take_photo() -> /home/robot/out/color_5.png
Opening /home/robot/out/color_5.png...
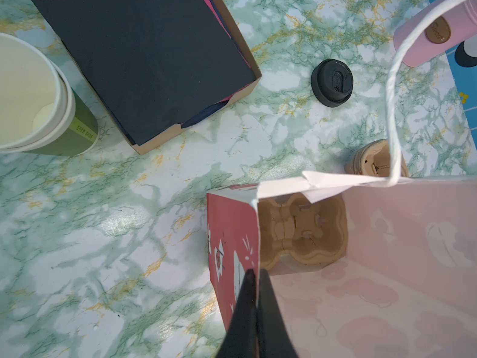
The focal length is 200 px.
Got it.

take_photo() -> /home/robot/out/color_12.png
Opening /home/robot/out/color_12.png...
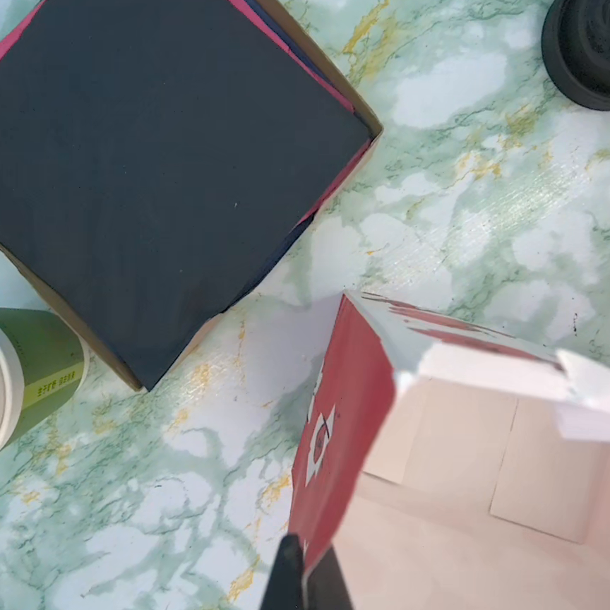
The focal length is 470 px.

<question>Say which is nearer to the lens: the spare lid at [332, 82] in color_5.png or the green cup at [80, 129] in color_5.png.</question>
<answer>That's the green cup.</answer>
